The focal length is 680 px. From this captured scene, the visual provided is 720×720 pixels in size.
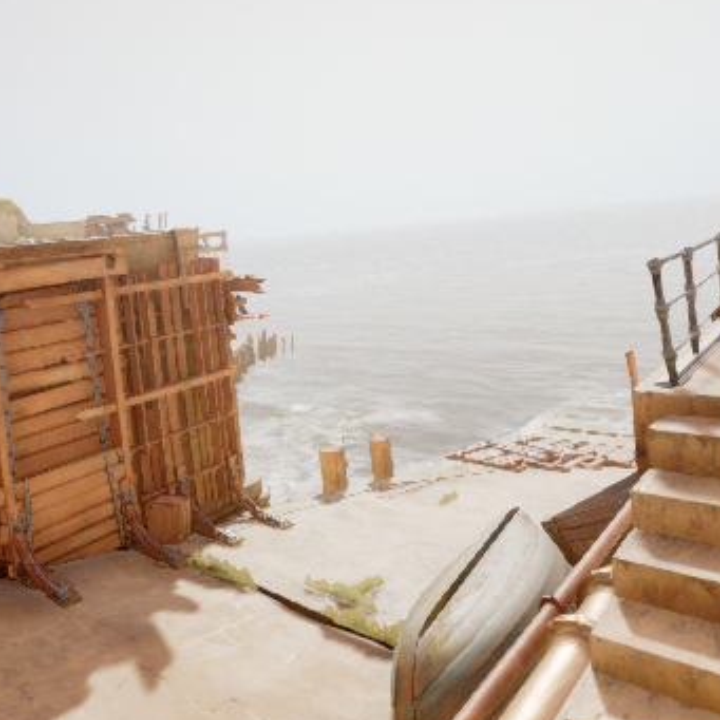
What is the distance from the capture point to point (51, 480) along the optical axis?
32.5 ft

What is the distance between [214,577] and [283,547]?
1.57 metres

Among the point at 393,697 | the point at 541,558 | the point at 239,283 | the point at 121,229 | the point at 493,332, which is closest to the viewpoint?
the point at 393,697

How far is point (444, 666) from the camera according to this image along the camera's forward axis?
648 centimetres

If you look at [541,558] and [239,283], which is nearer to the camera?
[541,558]

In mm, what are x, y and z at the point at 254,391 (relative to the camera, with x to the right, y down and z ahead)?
(-6063, 1639, 37870)

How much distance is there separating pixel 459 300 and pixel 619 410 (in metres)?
44.0

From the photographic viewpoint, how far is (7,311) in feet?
30.7

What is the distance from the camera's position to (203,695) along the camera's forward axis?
7.35 meters

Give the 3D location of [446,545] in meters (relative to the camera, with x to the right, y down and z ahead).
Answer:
(1.37, 3.06, 12.27)

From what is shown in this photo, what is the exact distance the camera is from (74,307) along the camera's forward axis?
1025 centimetres

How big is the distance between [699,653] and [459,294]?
238 ft

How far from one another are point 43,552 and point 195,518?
2725mm

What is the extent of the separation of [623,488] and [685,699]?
1066 cm

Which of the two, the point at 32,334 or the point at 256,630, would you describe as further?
the point at 32,334

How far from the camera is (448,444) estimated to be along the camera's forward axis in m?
26.6

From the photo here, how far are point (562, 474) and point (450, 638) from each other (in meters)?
12.7

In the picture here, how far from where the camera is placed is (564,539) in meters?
10.2

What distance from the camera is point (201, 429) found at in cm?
1270

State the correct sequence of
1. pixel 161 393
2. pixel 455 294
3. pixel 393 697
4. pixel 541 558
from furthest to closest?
pixel 455 294 > pixel 161 393 > pixel 541 558 > pixel 393 697

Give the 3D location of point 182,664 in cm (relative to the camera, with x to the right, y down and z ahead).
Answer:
(-203, 335, 783)

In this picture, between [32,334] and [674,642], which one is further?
[32,334]

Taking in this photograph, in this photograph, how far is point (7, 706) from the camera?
694cm
